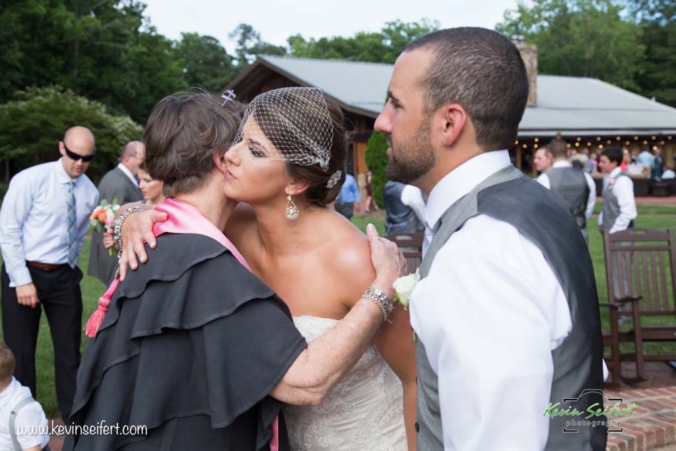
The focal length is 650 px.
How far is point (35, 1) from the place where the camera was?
3288 cm

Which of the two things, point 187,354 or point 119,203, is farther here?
point 119,203

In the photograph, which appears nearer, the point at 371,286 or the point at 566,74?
the point at 371,286

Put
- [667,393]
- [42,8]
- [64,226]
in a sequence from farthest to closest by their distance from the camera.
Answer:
1. [42,8]
2. [64,226]
3. [667,393]

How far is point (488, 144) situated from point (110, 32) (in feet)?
134

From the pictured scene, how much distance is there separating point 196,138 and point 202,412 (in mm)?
942

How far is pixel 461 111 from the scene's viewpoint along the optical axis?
1672 mm

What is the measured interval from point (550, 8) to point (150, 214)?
238 ft

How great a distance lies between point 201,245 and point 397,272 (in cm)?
69

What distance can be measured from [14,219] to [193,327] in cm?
420

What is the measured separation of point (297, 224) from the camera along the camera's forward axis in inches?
102

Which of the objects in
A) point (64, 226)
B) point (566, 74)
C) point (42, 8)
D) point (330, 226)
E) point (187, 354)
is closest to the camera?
point (187, 354)

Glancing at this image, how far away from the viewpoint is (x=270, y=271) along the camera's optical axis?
107 inches

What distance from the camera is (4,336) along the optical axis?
5527 millimetres

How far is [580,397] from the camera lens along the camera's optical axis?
1.53 meters

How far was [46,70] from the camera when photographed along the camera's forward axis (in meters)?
35.3

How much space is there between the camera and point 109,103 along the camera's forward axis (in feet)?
125

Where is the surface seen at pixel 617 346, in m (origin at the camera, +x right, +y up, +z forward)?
(2.54, -1.10, 5.88)

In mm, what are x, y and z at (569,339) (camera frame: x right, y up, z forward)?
(534, -262, 1495)

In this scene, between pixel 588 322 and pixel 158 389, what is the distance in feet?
4.10

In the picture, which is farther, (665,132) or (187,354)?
(665,132)

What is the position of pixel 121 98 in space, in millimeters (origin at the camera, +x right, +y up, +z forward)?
(-13147, 7708, 39375)

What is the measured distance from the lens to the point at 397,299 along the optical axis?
2059mm
